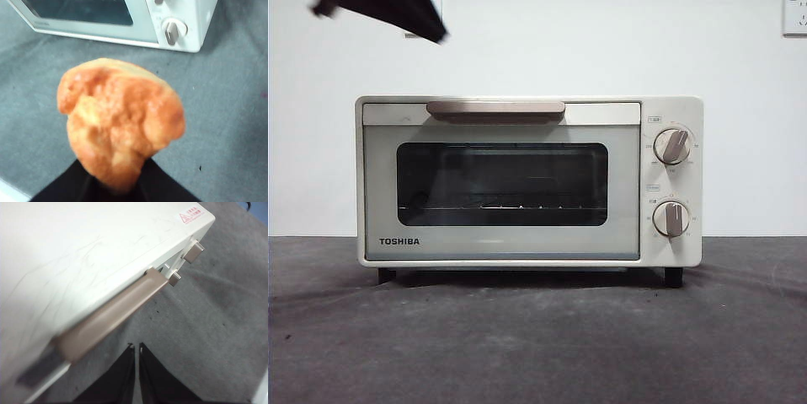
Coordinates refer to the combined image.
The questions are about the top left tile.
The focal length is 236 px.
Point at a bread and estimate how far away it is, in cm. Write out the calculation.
Position in the image: (119, 118)
Endpoints: (68, 70), (154, 154)
Size in the image = sqrt((154 - 68)^2 + (154 - 70)^2) = 120 px
Physical size: about 4.5 cm
Distance from the camera = focal length * physical size / size in the image = 236 * 4.5 / 120 = 8.8 cm
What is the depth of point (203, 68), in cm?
37.6
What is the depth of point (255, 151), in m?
0.29
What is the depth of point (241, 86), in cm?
34.1
